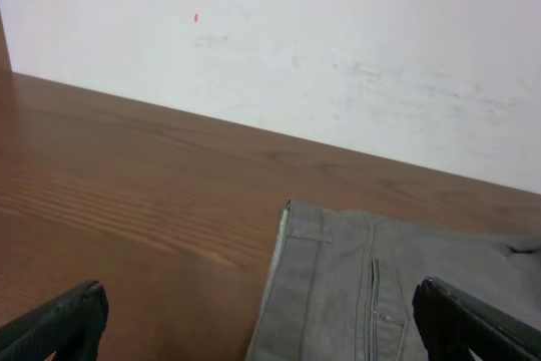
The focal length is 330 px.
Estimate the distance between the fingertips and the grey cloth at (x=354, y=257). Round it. 29 cm.
